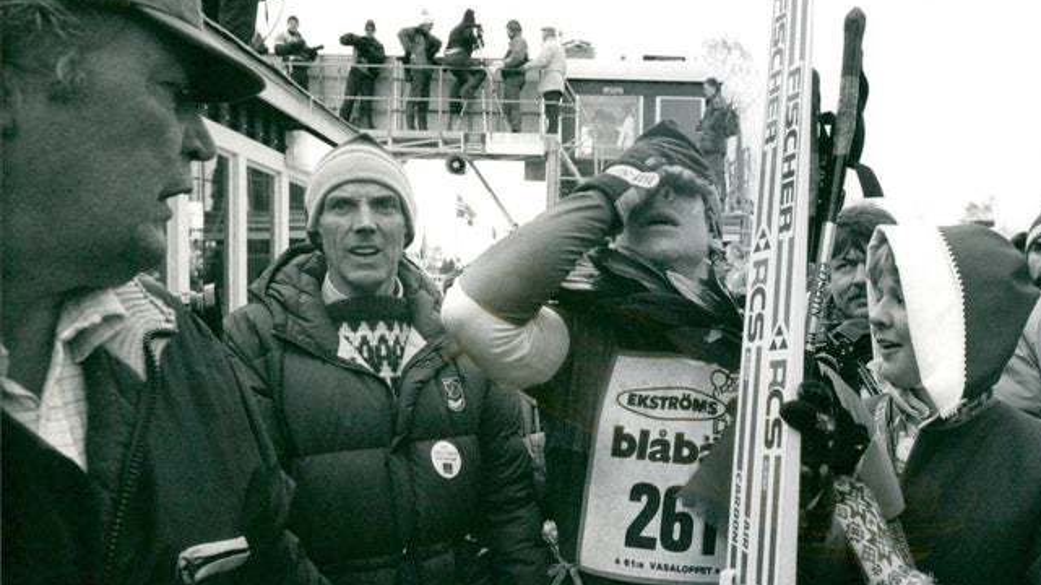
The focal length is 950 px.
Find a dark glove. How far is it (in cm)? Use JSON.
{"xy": [824, 444], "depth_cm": 123.6}
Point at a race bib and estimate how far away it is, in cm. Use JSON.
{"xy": [653, 472], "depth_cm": 145.7}
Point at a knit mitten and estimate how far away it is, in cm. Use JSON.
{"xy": [884, 572], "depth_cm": 120.2}
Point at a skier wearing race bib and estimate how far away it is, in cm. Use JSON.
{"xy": [619, 444], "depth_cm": 146.9}
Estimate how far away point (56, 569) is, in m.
0.894
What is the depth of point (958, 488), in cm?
129.0
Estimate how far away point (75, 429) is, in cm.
96.3
